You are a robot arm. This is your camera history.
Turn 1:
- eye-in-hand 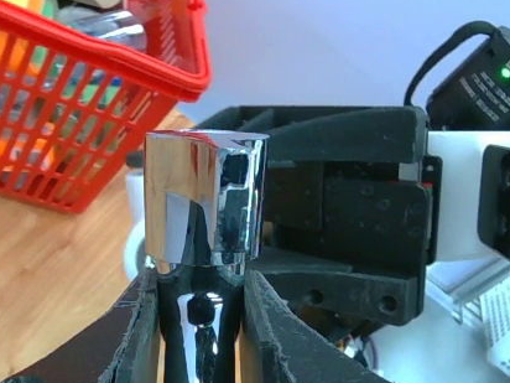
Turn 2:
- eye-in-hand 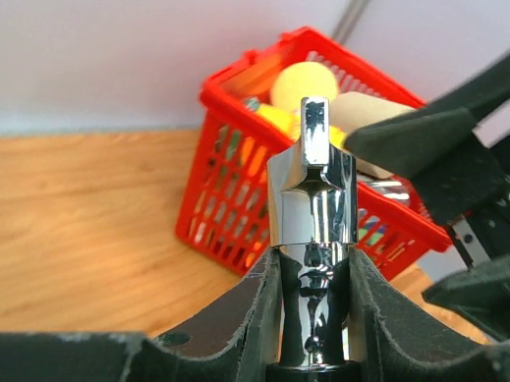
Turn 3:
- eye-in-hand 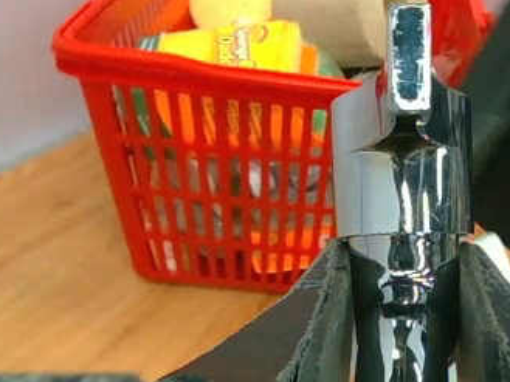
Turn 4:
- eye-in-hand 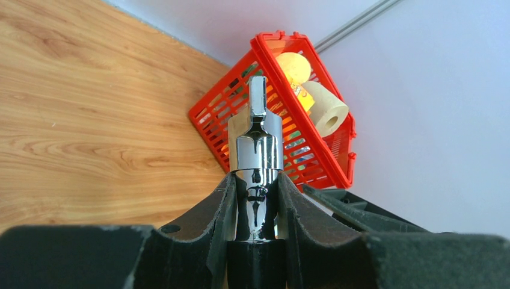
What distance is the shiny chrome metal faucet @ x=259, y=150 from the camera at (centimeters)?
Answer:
12.4cm
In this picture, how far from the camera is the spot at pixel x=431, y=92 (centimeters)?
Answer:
74.3cm
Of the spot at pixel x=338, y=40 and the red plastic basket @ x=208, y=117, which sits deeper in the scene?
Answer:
the spot at pixel x=338, y=40
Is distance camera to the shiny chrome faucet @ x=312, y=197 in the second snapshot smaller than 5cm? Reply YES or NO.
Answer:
NO
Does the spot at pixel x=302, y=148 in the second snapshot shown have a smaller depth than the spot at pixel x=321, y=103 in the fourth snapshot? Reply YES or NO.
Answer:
YES
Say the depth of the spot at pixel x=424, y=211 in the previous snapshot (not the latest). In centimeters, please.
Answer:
12.0cm
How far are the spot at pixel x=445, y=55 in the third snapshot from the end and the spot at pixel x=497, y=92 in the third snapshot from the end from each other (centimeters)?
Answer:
63.5cm
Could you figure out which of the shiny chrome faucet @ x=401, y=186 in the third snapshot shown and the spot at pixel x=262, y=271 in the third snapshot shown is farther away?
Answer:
the spot at pixel x=262, y=271 in the third snapshot shown
